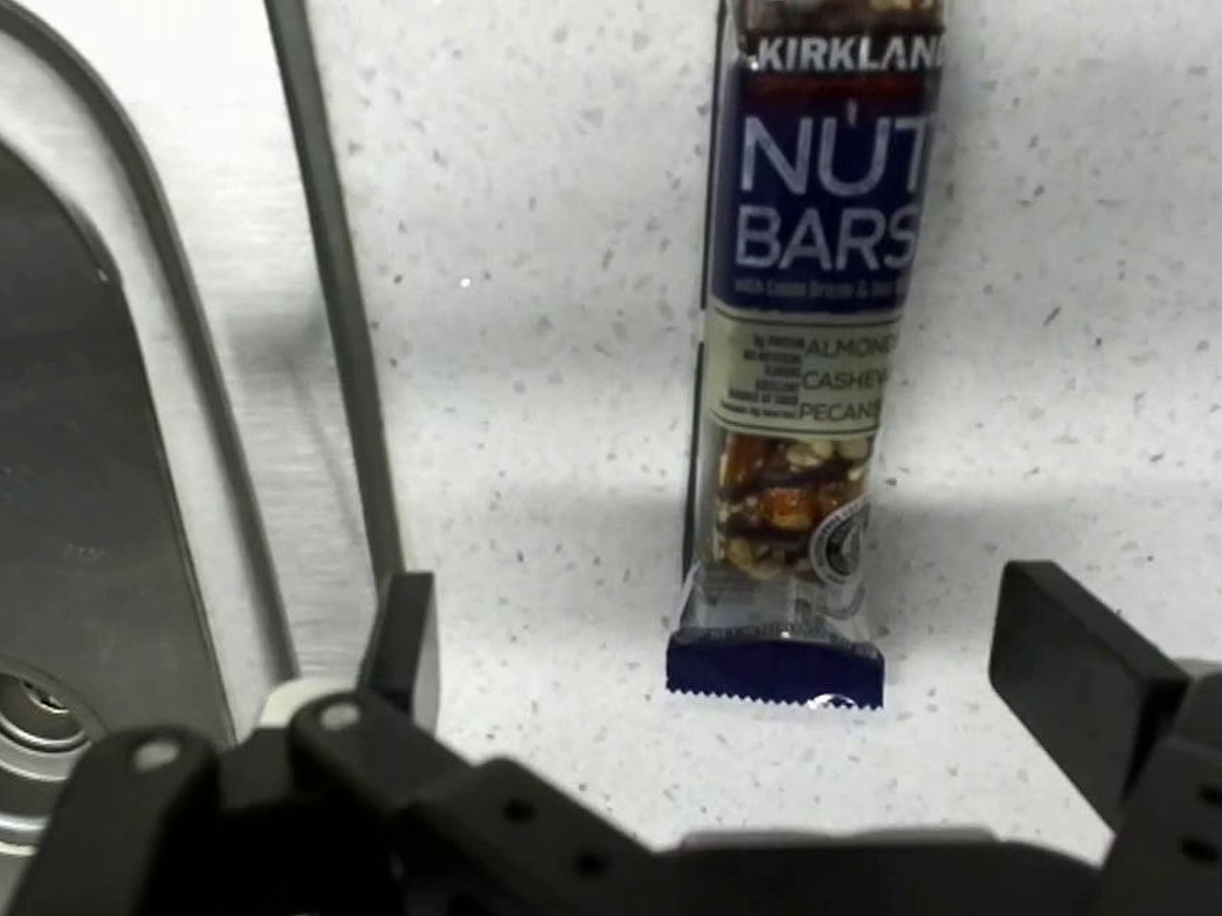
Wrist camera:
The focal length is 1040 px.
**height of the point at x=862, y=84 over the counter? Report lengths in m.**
0.020

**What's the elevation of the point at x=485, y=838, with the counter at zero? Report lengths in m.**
0.131

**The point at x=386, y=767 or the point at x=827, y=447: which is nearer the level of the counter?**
point at x=827, y=447

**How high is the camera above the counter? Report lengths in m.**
0.194

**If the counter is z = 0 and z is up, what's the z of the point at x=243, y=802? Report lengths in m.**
0.116

